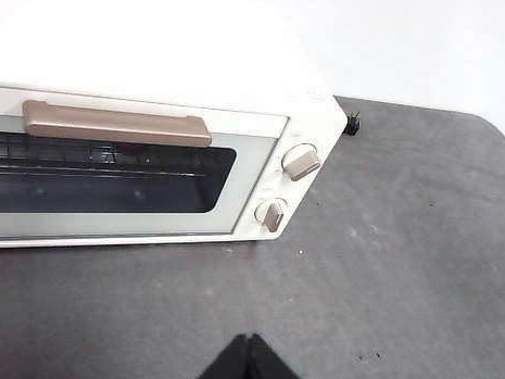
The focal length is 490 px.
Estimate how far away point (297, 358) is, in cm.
52.3
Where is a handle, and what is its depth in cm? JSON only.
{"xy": [45, 119], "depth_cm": 33.1}
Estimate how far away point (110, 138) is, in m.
0.355
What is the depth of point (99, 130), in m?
0.347
